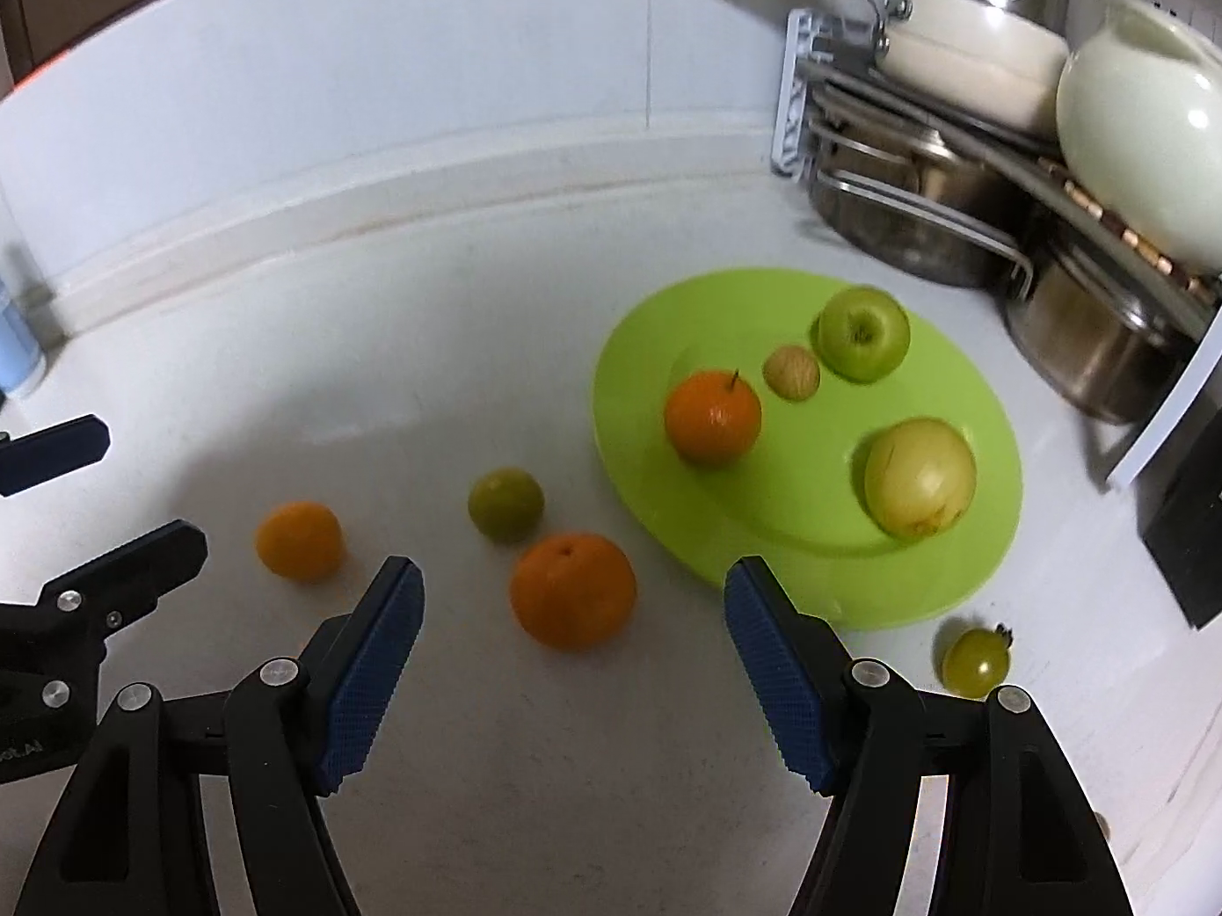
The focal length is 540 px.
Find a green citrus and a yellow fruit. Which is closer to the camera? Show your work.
Green citrus: at (505, 502), depth ~ 19.8 cm
Yellow fruit: at (920, 478), depth ~ 17.2 cm
Compare the depths: 17.2 < 19.8
Closer to the camera: yellow fruit
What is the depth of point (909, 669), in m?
0.161
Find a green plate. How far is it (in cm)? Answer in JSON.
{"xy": [962, 567], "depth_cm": 17.0}
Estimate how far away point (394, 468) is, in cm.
23.7
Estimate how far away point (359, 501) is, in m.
0.224
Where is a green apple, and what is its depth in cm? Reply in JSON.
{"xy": [864, 331], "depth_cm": 23.4}
